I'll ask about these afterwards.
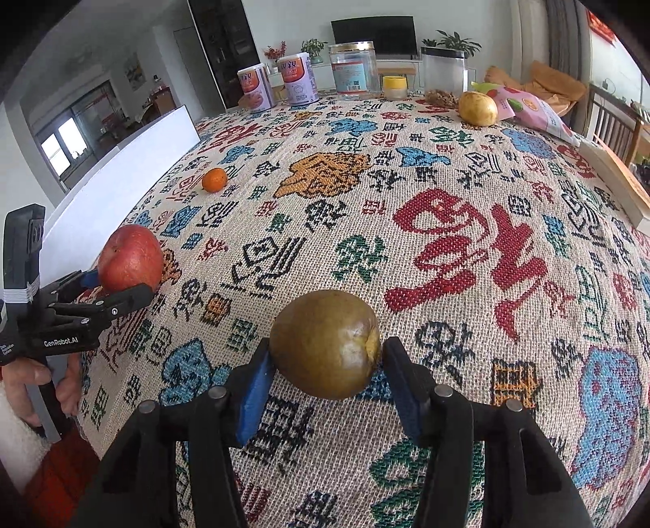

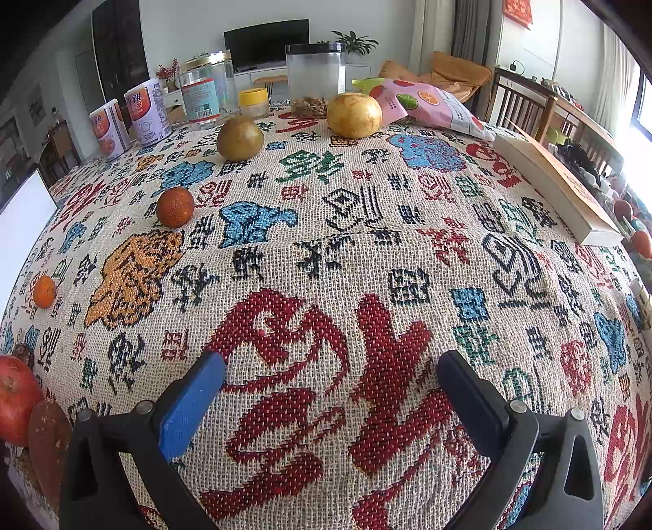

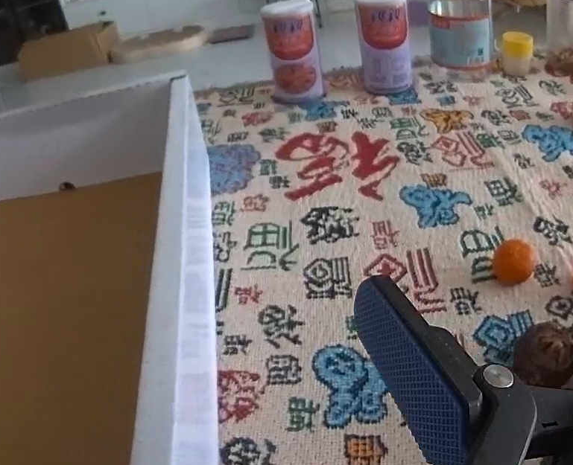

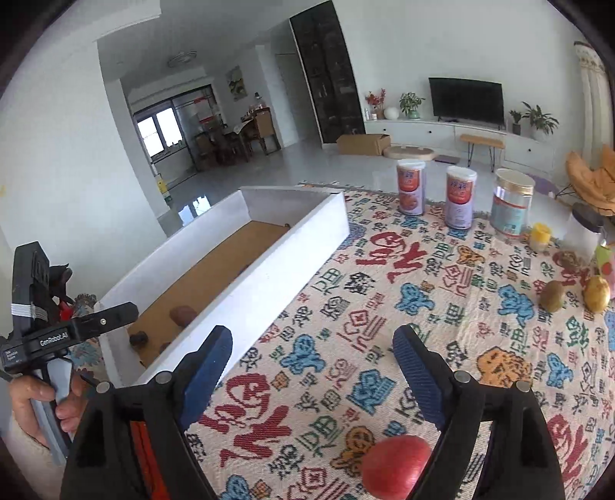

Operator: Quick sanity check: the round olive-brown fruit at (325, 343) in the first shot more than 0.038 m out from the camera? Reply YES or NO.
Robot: YES
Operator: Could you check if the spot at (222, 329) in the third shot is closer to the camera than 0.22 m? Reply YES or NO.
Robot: NO
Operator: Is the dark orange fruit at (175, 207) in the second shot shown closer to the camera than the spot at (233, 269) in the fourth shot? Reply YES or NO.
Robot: YES
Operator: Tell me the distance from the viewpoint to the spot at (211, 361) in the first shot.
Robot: ~0.140 m
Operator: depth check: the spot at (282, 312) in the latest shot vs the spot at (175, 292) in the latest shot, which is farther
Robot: the spot at (175, 292) in the latest shot
